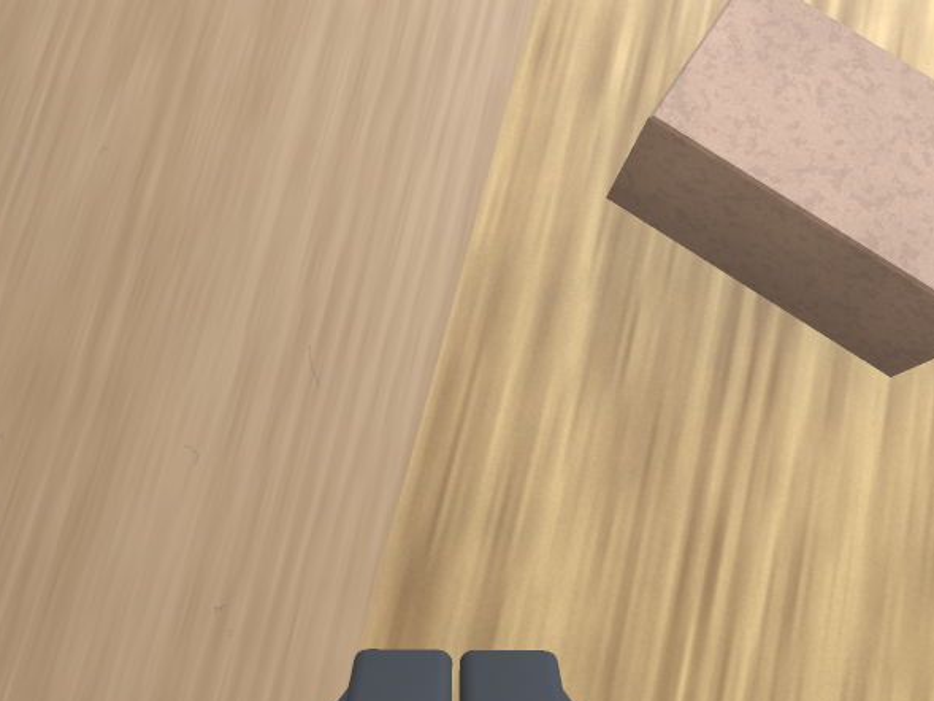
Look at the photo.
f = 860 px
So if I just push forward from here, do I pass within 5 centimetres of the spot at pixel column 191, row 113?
No

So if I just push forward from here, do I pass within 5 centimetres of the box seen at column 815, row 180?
No

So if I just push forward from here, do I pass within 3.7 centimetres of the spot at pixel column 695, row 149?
No

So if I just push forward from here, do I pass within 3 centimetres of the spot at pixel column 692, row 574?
No

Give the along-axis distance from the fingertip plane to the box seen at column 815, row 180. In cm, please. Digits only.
12.2

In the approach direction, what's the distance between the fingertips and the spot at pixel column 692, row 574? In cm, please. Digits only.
11.7

